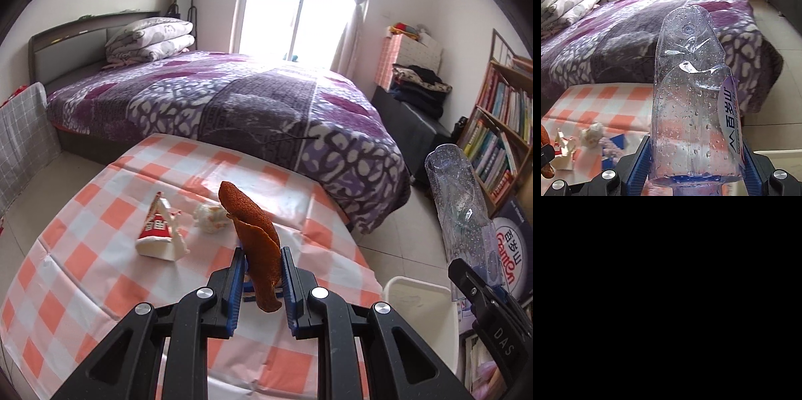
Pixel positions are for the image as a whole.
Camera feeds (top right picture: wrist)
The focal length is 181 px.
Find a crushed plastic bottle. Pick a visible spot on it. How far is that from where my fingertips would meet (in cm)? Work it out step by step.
Where the fingertips would meet: at (697, 145), depth ≈ 12.9 cm
Crushed plastic bottle: at (692, 109), depth ≈ 10.0 cm
Forward = object depth - fingertip depth = 10.0 - 12.9 = -2.9 cm
Right of the fingertips ≈ -0.3 cm
Down from the fingertips ≈ -2.9 cm
Distance = √(forward² + right² + down²) = √((-2.9)² + (-0.3)² + (-2.9)²) = 4.1 cm
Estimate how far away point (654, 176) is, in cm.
9.0
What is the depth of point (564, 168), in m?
0.297
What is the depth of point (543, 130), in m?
0.157
